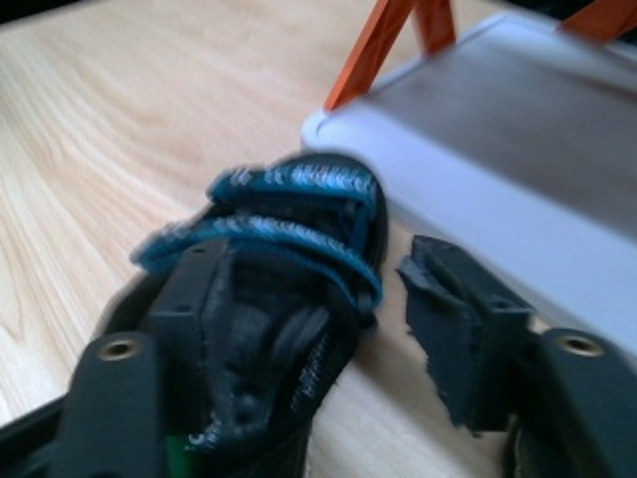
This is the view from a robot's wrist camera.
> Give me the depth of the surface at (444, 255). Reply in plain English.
Depth: 9 centimetres.
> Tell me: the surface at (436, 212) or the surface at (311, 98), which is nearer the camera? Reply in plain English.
Closer: the surface at (436, 212)
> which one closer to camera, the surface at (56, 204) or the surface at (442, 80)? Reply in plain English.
The surface at (56, 204) is closest.
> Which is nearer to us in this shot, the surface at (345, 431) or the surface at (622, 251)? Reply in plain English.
The surface at (345, 431) is in front.
